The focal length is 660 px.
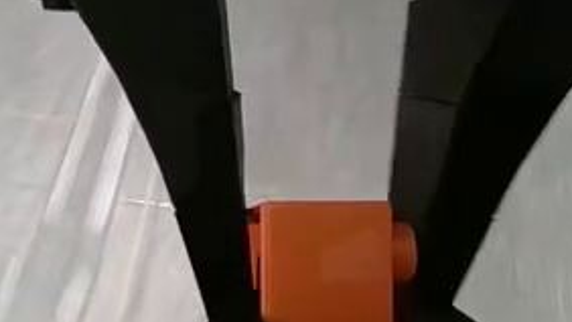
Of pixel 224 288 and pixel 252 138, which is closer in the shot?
pixel 224 288

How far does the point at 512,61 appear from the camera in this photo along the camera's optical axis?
0.326 ft

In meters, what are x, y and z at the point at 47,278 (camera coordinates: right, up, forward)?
(-0.102, -0.050, 0.274)

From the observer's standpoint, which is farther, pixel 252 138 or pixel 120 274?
pixel 252 138

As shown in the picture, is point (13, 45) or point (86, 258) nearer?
point (86, 258)

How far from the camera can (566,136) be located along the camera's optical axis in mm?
363

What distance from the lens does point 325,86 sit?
365 mm

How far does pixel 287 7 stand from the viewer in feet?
1.317

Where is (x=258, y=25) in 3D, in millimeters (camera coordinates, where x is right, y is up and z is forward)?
(-16, 79, 389)

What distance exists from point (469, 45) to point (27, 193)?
0.247 metres

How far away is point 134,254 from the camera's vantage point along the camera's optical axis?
286 mm

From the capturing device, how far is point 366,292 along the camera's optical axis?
9.8 cm

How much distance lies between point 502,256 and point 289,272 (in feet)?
0.777

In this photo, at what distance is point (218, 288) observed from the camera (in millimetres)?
109

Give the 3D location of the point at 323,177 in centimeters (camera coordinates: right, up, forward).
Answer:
(1.8, -0.8, 32.5)

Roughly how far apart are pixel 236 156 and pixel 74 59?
278 millimetres

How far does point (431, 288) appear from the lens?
0.110 m

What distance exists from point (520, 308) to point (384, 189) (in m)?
0.084

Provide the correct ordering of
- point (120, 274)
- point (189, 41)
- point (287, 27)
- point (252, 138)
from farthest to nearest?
point (287, 27) > point (252, 138) > point (120, 274) > point (189, 41)

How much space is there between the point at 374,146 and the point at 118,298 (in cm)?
15.0

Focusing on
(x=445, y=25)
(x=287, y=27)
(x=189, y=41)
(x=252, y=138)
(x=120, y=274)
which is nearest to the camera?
(x=189, y=41)

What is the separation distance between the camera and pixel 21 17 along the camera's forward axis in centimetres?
36.9

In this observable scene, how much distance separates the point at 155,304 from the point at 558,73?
8.27 inches
